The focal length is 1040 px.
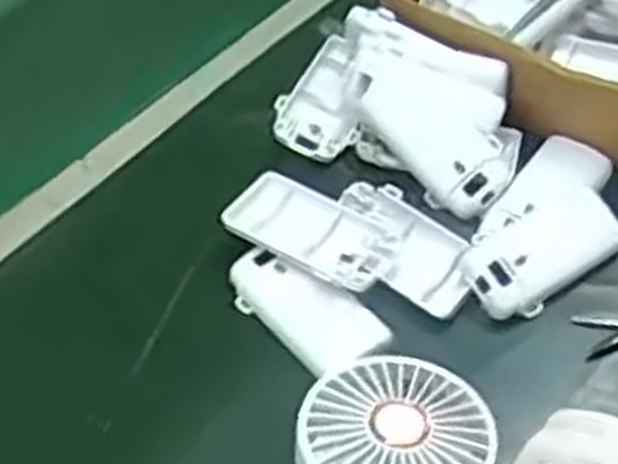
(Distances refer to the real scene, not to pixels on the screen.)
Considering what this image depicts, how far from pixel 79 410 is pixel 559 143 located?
0.30 meters

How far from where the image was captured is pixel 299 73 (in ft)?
2.13

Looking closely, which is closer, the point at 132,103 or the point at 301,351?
the point at 301,351

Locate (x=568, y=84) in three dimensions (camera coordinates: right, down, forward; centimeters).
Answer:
(14.9, -8.5, 58.8)

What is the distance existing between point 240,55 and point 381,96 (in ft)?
0.42

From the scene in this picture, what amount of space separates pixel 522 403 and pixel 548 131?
0.630 ft

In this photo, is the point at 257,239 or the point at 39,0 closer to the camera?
the point at 257,239

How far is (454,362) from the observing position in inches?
20.61

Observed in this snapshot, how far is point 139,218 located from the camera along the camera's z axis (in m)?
0.59

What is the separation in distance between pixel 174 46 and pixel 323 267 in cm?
31.0

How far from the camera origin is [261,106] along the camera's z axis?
0.62 meters

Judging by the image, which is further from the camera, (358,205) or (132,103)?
(132,103)

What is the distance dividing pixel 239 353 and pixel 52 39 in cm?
33.9

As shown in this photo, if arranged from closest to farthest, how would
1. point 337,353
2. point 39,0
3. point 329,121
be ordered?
1. point 337,353
2. point 329,121
3. point 39,0

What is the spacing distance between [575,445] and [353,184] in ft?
0.74

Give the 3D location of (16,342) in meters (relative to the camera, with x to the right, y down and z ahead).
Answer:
(-0.147, 0.056, 0.537)

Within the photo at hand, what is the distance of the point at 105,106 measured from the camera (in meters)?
0.80

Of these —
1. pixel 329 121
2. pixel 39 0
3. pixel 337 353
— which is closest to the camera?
pixel 337 353

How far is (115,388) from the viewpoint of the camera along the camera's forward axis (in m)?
0.53

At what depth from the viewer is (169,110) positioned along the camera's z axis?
667mm

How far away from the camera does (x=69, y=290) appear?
1.834 ft

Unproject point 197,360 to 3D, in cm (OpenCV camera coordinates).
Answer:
(-5.7, 6.6, 54.1)

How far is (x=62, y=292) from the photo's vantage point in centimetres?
55.7
